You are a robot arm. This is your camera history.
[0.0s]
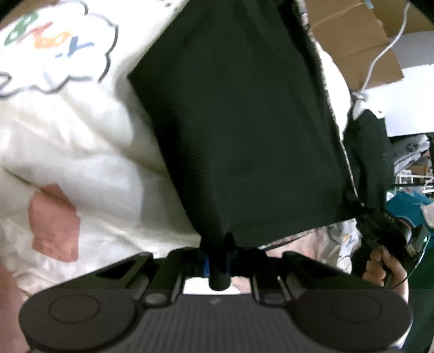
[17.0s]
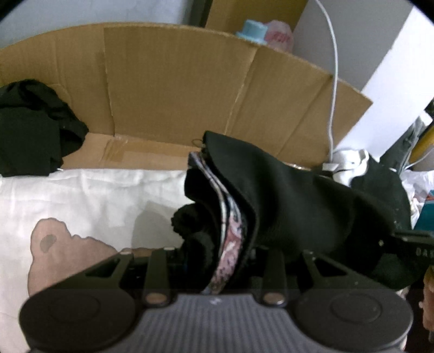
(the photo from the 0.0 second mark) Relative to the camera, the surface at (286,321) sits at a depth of 4.6 cm.
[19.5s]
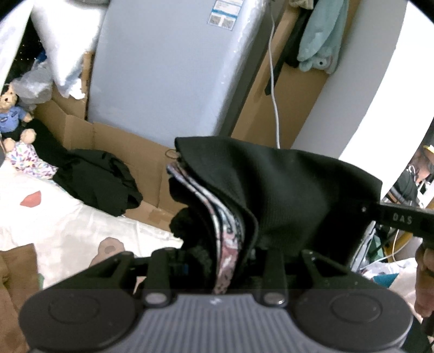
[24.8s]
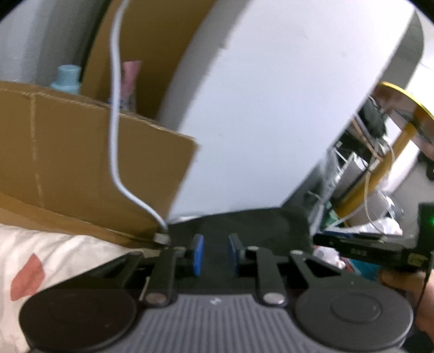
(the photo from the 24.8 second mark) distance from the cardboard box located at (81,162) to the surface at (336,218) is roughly 86.7 cm
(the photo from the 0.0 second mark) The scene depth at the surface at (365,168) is 36.9 cm.
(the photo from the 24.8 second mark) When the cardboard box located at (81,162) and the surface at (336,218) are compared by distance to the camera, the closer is the cardboard box located at (81,162).
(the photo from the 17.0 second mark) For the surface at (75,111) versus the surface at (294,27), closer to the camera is the surface at (75,111).
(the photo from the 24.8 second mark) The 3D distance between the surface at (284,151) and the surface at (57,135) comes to 30.5 cm.
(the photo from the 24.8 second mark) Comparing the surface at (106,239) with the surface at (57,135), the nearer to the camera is the surface at (57,135).
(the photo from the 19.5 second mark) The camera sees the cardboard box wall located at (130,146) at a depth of 55.5 cm.
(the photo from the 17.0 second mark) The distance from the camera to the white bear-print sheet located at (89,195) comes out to 25.4 cm.
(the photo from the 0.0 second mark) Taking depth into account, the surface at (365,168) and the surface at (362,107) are 19.8 cm apart.
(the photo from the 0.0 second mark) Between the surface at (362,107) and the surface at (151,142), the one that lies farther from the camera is the surface at (362,107).
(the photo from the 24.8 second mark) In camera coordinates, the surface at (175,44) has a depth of 39.9 cm.
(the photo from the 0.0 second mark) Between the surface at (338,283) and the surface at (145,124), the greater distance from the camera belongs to the surface at (145,124).
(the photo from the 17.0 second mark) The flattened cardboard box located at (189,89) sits 27.7 cm from the camera.
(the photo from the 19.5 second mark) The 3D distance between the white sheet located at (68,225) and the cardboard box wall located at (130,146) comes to 30.7 cm.
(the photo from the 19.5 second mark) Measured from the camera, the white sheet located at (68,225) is 45.4 cm away.
